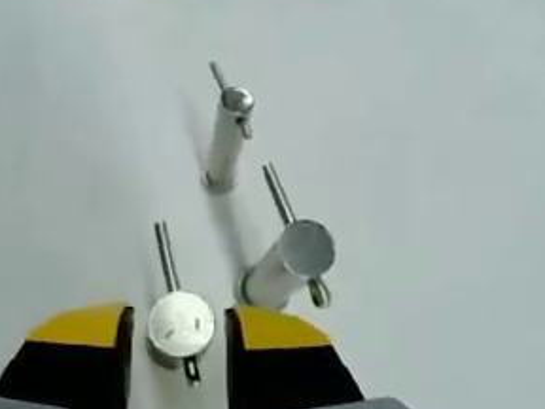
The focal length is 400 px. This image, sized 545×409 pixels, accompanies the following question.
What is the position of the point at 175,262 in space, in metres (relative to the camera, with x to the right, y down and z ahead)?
(-0.043, 0.027, 0.179)

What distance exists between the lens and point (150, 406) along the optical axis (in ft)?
0.491

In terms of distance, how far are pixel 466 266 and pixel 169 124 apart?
0.191 meters

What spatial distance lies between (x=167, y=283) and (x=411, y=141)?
0.560 feet

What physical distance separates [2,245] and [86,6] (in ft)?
0.594

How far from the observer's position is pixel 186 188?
0.196 m

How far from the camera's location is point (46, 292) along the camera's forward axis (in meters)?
0.157

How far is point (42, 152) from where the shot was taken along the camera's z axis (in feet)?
0.602

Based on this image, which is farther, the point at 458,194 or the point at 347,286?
the point at 458,194

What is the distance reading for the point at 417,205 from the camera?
22.6cm

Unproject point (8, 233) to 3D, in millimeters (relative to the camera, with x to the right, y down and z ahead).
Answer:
(-123, 19, 161)

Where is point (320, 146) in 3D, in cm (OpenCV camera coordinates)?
(2.8, -3.2, 22.7)

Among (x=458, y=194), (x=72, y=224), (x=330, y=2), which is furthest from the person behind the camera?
(x=330, y=2)

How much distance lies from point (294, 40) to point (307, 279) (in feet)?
0.636

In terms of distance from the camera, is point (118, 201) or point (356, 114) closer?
point (118, 201)

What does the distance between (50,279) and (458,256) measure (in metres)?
0.216

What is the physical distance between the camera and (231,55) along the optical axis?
24.3 centimetres

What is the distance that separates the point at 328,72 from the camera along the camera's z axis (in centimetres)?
25.5

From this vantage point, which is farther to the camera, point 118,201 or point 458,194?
point 458,194

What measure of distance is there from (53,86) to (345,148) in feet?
0.578

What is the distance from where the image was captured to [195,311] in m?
0.110

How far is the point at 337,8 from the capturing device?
293 millimetres

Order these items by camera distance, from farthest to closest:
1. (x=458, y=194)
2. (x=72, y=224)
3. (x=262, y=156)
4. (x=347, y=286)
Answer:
(x=458, y=194), (x=262, y=156), (x=347, y=286), (x=72, y=224)
